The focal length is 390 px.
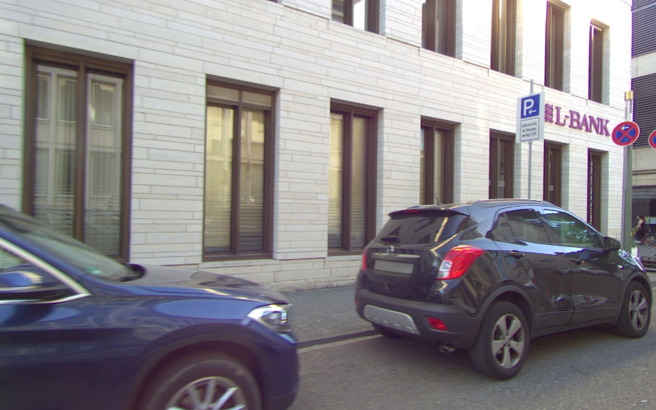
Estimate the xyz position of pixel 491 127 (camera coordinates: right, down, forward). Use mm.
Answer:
(4334, -1959, 10358)

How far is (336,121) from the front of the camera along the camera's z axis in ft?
27.0

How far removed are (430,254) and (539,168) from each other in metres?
9.36

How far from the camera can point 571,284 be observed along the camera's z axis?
4.24 metres

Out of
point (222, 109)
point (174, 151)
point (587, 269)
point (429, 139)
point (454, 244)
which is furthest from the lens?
point (429, 139)

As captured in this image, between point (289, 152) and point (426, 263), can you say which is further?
point (289, 152)

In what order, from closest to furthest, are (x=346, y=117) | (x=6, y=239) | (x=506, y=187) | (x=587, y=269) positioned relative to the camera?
(x=6, y=239) → (x=587, y=269) → (x=346, y=117) → (x=506, y=187)

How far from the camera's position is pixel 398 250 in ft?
13.0

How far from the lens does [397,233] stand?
4.11 metres

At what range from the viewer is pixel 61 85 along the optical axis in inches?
233

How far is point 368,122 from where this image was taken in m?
8.55

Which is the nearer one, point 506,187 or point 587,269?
point 587,269

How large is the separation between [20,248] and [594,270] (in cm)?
527

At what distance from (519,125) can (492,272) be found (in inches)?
211

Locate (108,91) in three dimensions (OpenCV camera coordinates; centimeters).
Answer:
(-351, -175, 623)

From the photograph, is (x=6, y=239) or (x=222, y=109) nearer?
(x=6, y=239)

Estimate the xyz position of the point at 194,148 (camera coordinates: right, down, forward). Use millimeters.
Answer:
(-2169, -877, 6335)

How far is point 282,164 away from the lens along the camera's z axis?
7.12 m

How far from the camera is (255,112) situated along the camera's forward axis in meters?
7.37

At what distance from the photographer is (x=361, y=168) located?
870cm

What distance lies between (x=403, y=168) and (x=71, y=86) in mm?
6305

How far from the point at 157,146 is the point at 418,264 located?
173 inches

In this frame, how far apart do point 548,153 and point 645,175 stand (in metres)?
16.1
